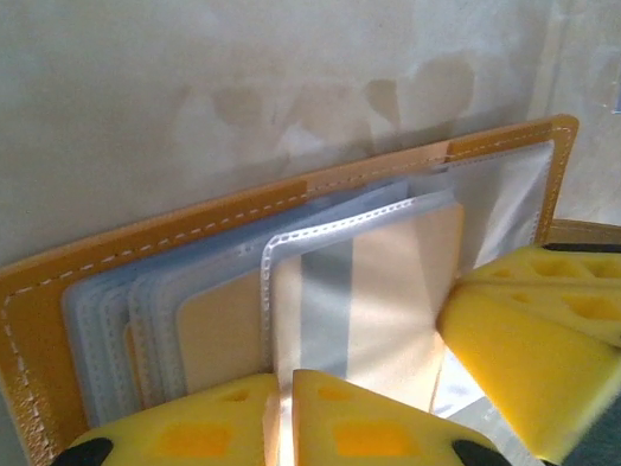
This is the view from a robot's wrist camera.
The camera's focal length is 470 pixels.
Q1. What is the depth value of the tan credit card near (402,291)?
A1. roughly 107 mm

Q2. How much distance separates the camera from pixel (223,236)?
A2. roughly 78 mm

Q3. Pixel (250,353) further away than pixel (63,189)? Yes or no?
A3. yes

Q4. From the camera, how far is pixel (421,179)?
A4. roughly 105 mm

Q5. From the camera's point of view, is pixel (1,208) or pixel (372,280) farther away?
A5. pixel (372,280)

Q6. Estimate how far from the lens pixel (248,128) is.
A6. roughly 81 mm

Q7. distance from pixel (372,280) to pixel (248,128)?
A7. roughly 41 mm

